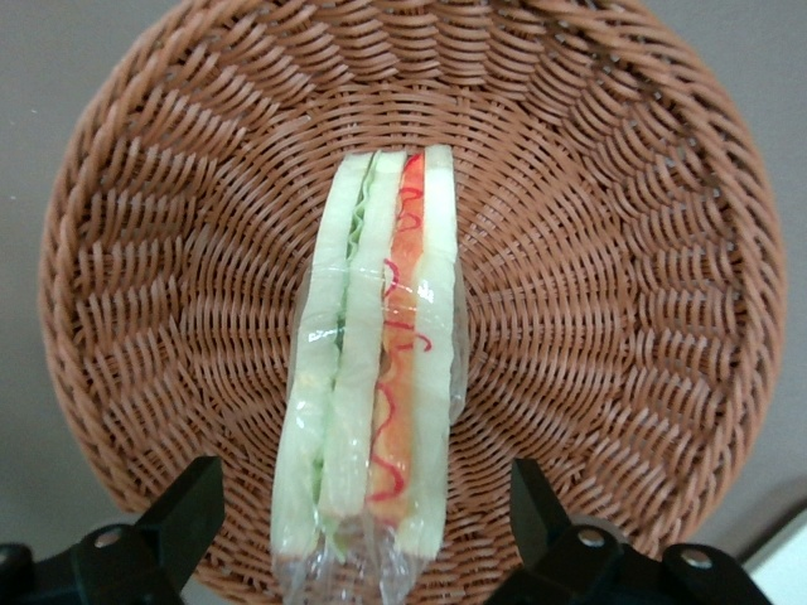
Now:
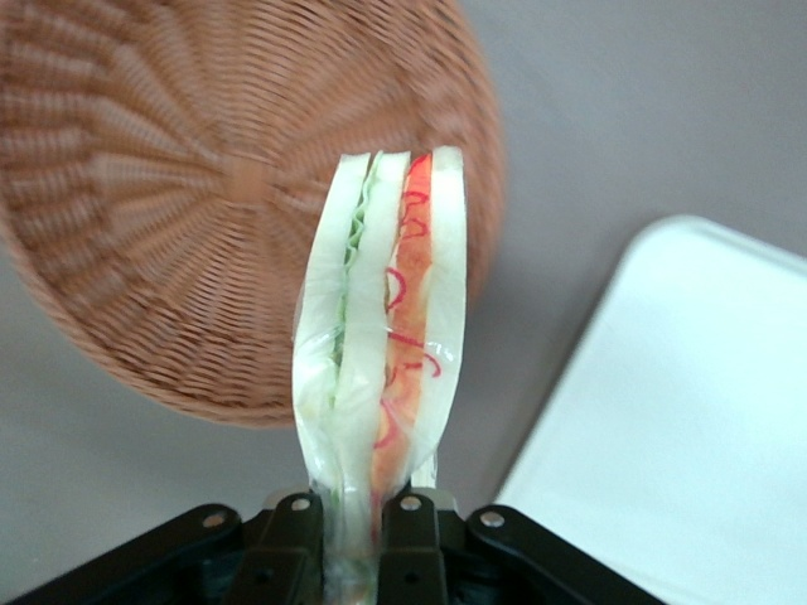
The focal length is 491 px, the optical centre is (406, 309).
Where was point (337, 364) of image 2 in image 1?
moved
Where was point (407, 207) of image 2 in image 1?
moved
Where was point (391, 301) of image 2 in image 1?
moved
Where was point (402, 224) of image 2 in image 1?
moved
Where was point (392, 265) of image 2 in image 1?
moved
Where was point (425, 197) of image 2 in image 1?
moved
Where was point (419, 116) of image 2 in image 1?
[636, 315]
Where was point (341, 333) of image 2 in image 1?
moved
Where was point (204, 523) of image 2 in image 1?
on the gripper
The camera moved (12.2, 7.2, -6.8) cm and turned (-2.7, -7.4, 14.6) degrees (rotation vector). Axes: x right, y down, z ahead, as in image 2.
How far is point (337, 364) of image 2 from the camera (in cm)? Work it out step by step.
Match in image 1: it moved, so can't triangulate
Depth by eye ≈ 13.2 cm
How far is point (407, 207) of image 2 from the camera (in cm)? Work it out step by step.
Match in image 1: it moved, so can't triangulate
Depth by eye ≈ 15.6 cm
